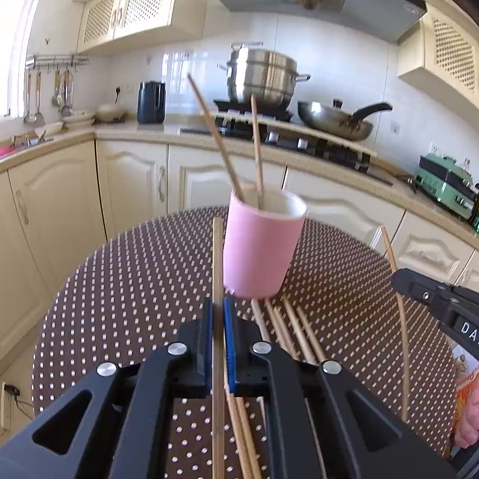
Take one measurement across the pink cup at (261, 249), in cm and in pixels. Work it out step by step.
True span ~ 13.1 cm
Edge pixels: (254, 297), (271, 188)
Span in the image = sqrt((271 - 254)**2 + (297 - 188)**2) = 110 px
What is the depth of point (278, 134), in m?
0.673
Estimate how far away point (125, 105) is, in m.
1.293
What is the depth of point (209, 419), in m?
0.146
